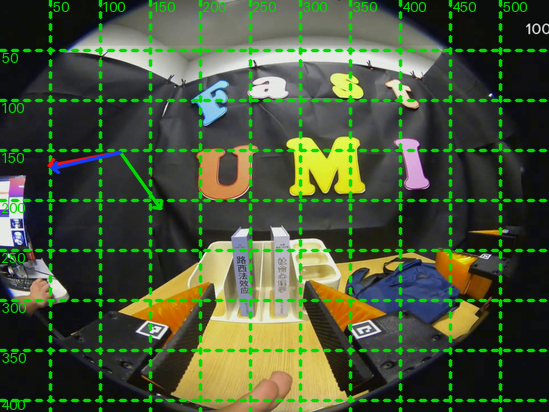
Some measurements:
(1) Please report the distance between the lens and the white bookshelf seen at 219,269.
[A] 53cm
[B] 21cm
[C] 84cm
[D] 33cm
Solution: [A] 53cm
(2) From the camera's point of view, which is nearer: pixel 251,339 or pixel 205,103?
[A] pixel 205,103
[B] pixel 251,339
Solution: [B] pixel 251,339
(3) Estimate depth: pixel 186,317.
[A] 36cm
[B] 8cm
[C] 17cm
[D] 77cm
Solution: [B] 8cm
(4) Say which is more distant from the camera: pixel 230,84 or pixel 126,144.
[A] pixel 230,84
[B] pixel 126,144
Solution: [A] pixel 230,84
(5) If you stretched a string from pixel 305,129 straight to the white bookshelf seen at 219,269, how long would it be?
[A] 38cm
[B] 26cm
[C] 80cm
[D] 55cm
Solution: [C] 80cm
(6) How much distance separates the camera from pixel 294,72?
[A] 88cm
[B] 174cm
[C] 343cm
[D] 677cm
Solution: [A] 88cm
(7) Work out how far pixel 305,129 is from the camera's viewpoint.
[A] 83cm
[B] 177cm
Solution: [A] 83cm
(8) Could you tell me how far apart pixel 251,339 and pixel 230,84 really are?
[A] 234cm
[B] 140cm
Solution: [B] 140cm
